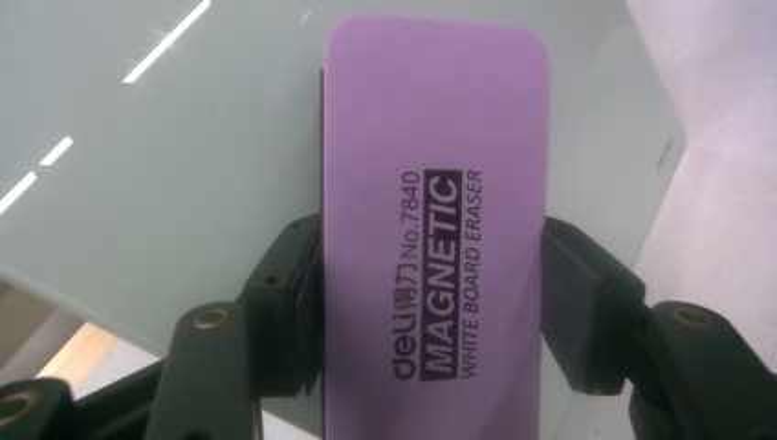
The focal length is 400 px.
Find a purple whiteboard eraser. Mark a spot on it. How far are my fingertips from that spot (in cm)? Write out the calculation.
Where the fingertips would meet: pixel (422, 246), depth ≈ 11.4 cm
Purple whiteboard eraser: pixel (435, 83), depth ≈ 7.9 cm
Forward = object depth − fingertip depth = 7.9 − 11.4 = -3.5 cm
Right of the fingertips ≈ 0.0 cm
Down from the fingertips ≈ -3.5 cm
Distance = √(forward² + right² + down²) = √((-3.5)² + 0.0² + (-3.5)²) = 4.9 cm
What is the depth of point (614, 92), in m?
0.178
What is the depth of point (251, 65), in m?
0.100
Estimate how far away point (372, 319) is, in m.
0.078
